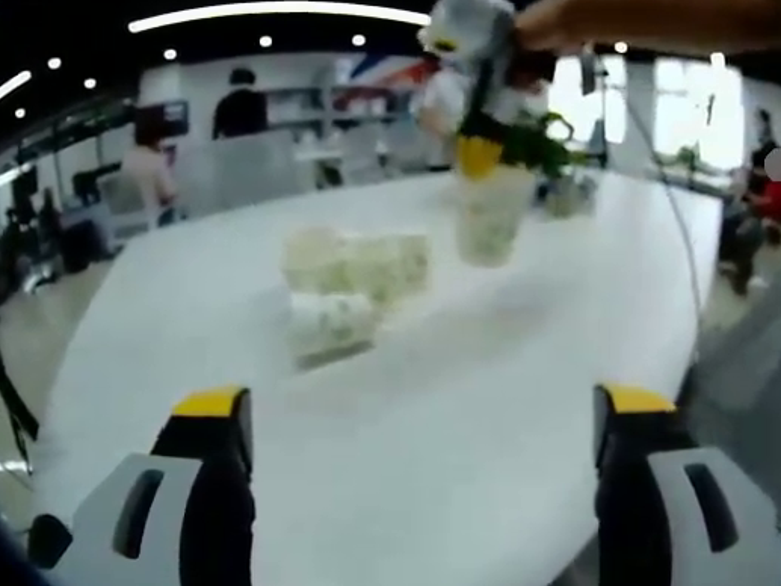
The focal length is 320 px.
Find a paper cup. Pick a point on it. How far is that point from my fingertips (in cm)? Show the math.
Where the fingertips would meet: at (406, 377), depth ≈ 12.4 cm
Paper cup: at (328, 323), depth ≈ 30.1 cm
Forward = object depth - fingertip depth = 30.1 - 12.4 = 17.7 cm
Right of the fingertips ≈ -7.9 cm
Down from the fingertips ≈ 1.8 cm
Distance = √(forward² + right² + down²) = √(17.7² + (-7.9)² + 1.8²) = 19.5 cm
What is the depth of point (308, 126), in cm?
477.5
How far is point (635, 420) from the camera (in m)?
0.073
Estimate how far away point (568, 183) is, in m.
0.752
